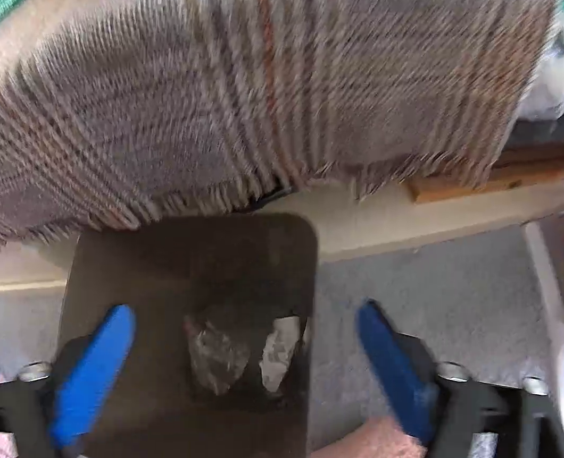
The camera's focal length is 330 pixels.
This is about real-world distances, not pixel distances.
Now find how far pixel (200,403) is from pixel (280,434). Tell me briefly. The Euclidean distance from pixel (280,434) to pixel (200,403) measures 5.2 cm.
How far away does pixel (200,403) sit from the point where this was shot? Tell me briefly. Pixel (200,403) has a depth from the camera of 17.6 cm.
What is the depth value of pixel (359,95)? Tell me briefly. Measured from the camera, pixel (359,95) is 14.0 cm away.
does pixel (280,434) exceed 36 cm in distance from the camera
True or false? false
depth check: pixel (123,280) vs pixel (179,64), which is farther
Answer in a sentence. Of pixel (123,280) and pixel (179,64), the more distant from the viewpoint is pixel (123,280).
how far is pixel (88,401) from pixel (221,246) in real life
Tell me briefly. The distance of pixel (221,246) from pixel (88,401) is about 14.9 cm.
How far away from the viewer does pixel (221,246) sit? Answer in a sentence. From where the picture was taken, pixel (221,246) is about 21.5 cm away.
